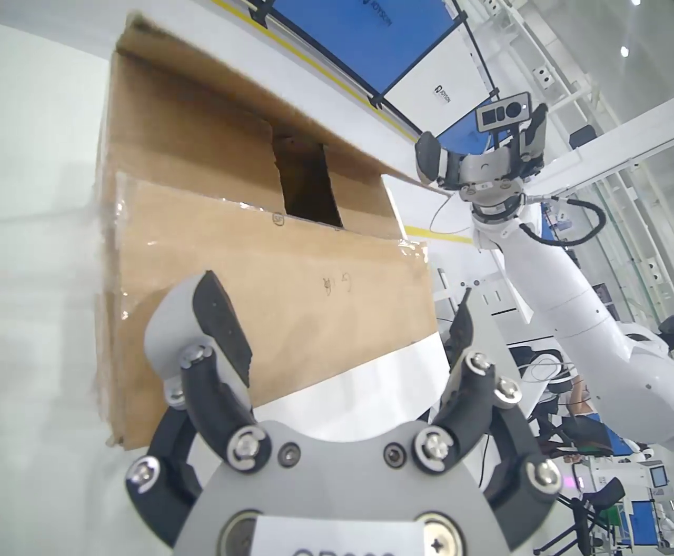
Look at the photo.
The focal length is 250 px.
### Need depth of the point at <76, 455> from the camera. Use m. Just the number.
0.18

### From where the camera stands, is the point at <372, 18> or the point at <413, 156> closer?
point at <372, 18>

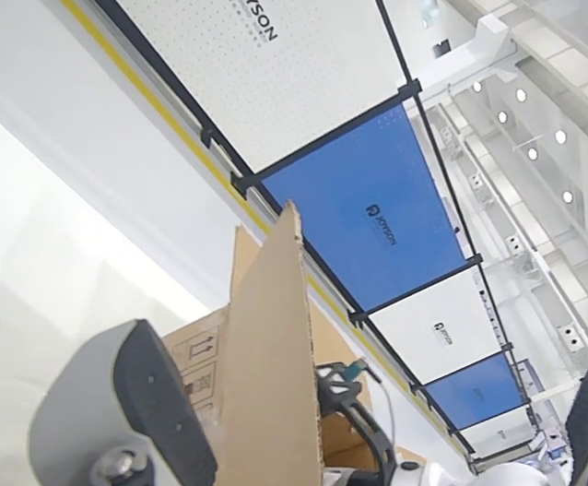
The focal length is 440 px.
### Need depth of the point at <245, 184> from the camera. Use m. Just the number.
2.76

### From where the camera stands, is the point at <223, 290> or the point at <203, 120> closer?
point at <223, 290>

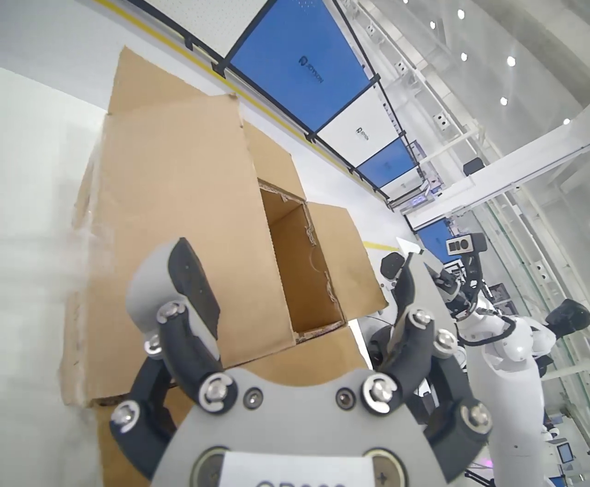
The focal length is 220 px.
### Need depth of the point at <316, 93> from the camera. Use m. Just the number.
2.50

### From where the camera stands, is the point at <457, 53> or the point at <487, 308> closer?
point at <487, 308>

